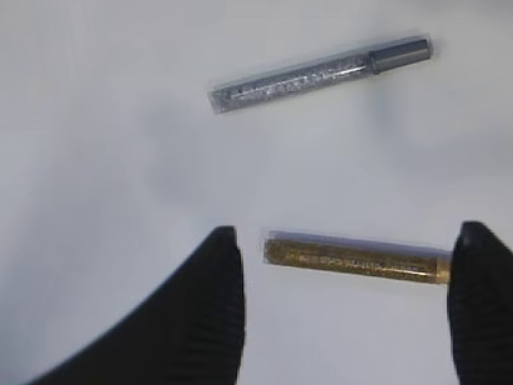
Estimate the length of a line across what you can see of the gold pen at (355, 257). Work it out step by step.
Actual span ≈ 1.9 cm
Opposite edges: (354, 274), (358, 240)
Span in pixels = √((358 − 354)² + (274 − 240)²) = 34 px
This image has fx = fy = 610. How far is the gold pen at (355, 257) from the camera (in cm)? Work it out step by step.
Distance = focal length × actual span ÷ span in pixels = 610 × 1.9 ÷ 34 = 34.1 cm
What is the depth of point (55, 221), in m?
0.389
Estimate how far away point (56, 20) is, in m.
0.387
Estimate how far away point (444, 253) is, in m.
0.342
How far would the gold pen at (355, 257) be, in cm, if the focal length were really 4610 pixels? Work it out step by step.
Distance = focal length × actual span ÷ span in pixels = 4610 × 1.9 ÷ 34 = 257.6 cm
